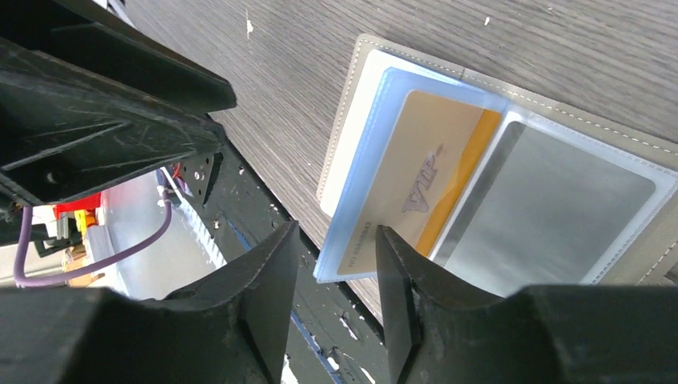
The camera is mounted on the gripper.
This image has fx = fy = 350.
Determine whether point (x=352, y=351) is positioned at a distance of less than 0.4 meters from the camera. Reply YES or NO.
YES.
Say whether point (x=596, y=17) is located less than 0.3 meters from the camera that shot this. Reply YES or NO.
YES.
Report the point-to-point distance between point (x=596, y=17) and point (x=352, y=351). A rough figure will do.
0.23 meters.
Find out if point (x=255, y=57) is farther than 0.13 meters from the camera
Reply YES or NO.
YES.
What is the depth value of point (x=39, y=177)? A rough figure will do.
0.14 meters.
